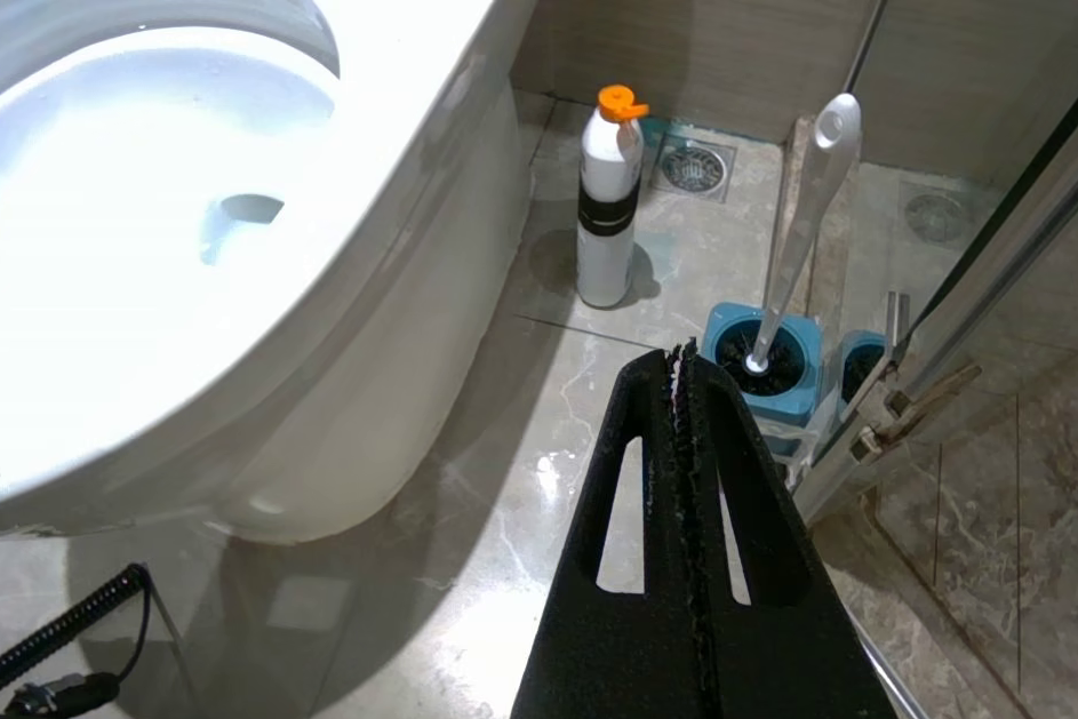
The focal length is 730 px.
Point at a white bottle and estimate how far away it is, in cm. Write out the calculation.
Pixel: (613, 129)
Opposite edges: (579, 193), (636, 199)
Span in pixels = sqrt((636 - 579)^2 + (199 - 193)^2) = 57 px
Physical span: about 5.5 cm
Depth = focal length * physical span / span in pixels = 730 * 5.5 / 57 = 70.4 cm
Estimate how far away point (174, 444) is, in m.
0.36
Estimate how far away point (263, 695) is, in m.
0.66
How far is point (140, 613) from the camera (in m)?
0.69
